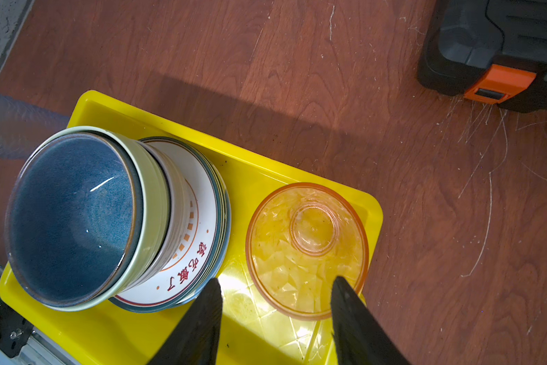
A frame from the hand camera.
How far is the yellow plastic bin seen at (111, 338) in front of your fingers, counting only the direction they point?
83 millimeters
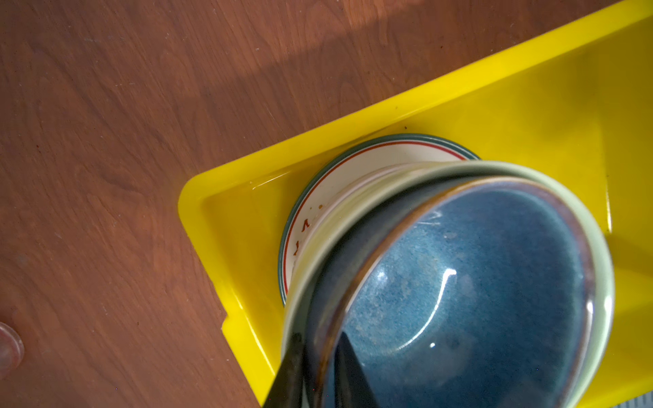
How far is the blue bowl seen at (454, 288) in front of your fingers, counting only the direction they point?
46 millimeters
